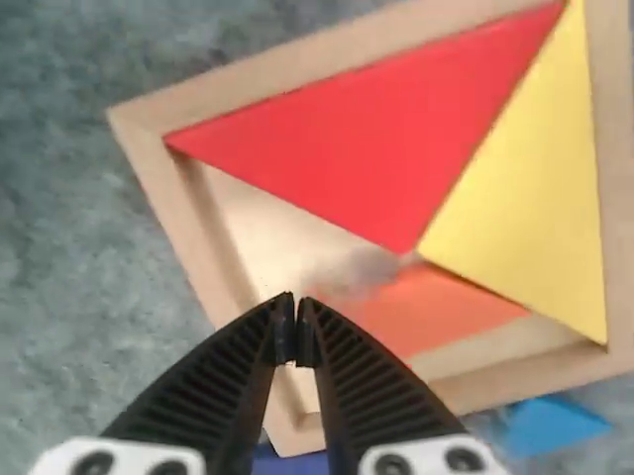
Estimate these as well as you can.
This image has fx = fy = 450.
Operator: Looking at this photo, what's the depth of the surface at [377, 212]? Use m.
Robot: Its depth is about 0.120 m.
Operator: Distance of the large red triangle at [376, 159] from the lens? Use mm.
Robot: The large red triangle at [376, 159] sits about 114 mm away.
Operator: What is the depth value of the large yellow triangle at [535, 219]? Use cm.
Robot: 12.2 cm from the camera.
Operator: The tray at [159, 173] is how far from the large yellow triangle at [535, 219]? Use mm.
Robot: About 101 mm.
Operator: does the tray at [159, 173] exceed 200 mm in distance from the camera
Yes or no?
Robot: No
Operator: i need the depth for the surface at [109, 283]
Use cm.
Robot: Maybe 13.8 cm.
